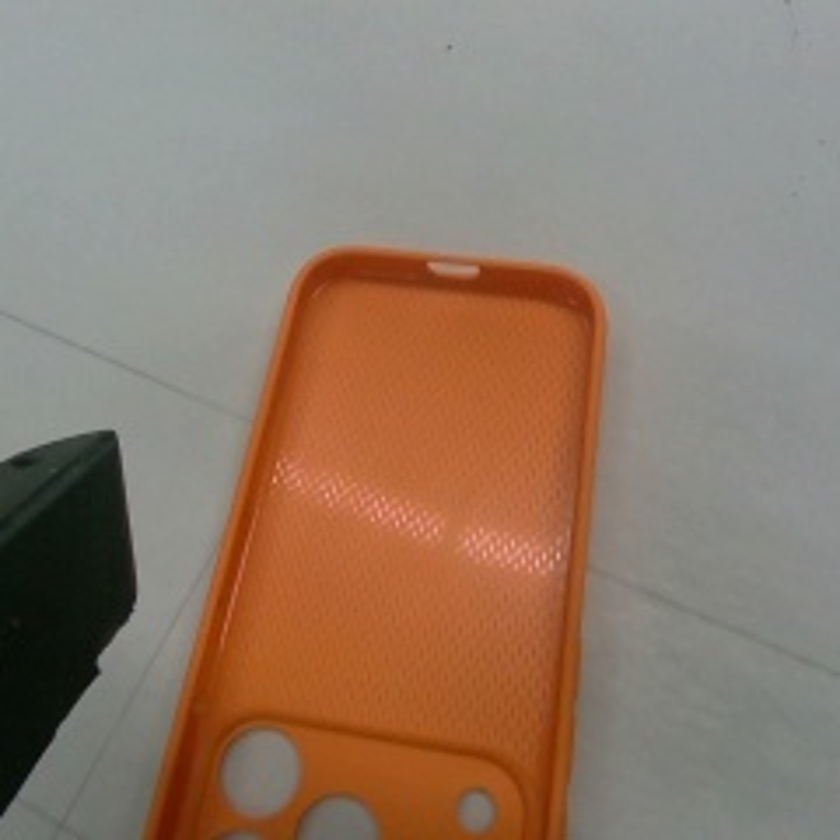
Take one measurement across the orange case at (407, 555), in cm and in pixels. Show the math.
Real size ≈ 7.8 cm
Endpoints: (226, 540), (582, 571)
Size in the image = √((582 - 226)² + (571 - 540)²) = 357 px
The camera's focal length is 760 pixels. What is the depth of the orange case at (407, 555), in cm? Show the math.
Depth = focal length · real size / size in the image = 760 · 7.8 / 357 = 16.6 cm
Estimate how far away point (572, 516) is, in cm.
16.8
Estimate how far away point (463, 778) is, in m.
0.150
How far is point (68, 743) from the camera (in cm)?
15.9
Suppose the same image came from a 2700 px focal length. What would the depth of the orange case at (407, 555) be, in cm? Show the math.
Depth = focal length · real size / size in the image = 2700 · 7.8 / 357 = 59.0 cm
